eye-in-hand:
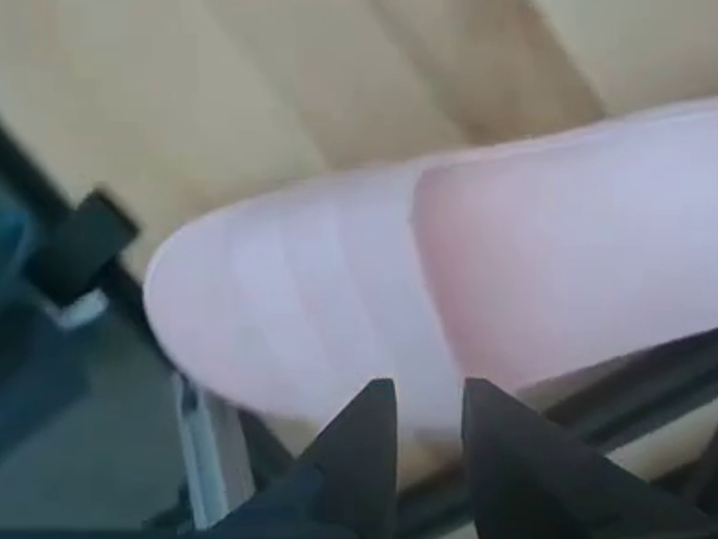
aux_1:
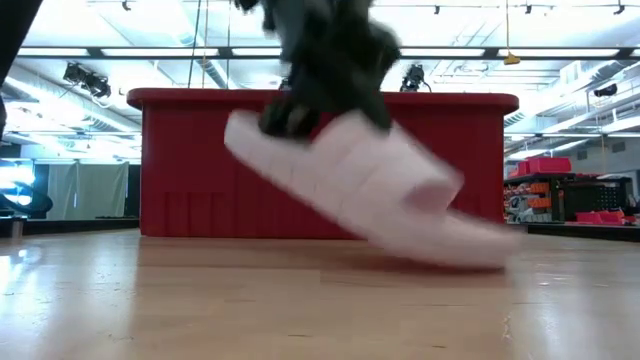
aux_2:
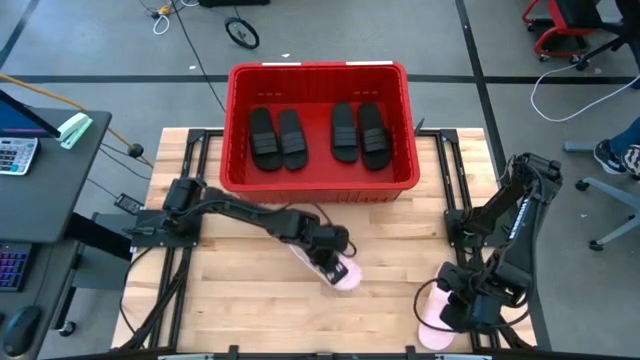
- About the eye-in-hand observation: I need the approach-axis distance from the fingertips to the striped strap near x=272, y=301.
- 4.1 inches
